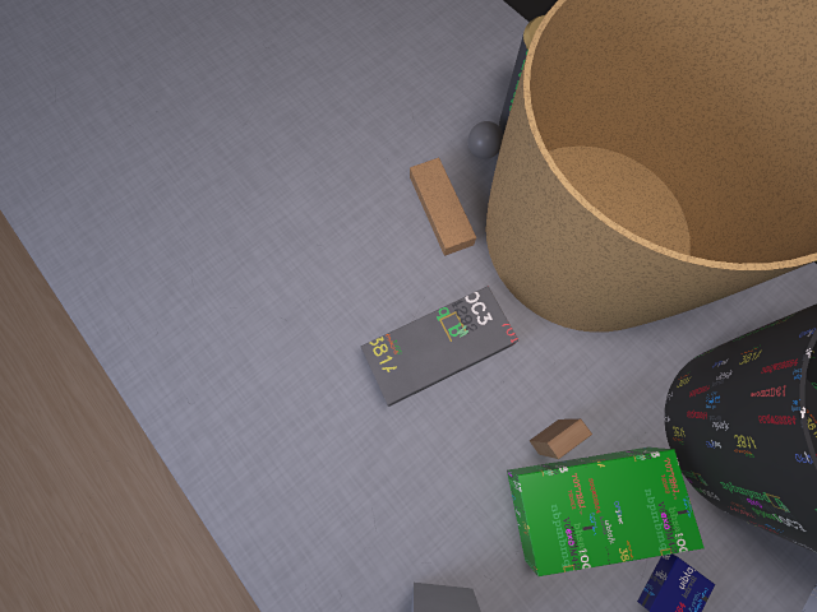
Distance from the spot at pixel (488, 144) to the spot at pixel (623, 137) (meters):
0.158
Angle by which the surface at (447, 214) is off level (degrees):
0
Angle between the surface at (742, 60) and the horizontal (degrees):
89
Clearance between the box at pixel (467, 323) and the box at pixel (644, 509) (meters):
0.107
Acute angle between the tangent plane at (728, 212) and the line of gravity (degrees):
4
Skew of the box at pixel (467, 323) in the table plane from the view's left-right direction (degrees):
26
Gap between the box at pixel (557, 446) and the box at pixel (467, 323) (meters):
0.088
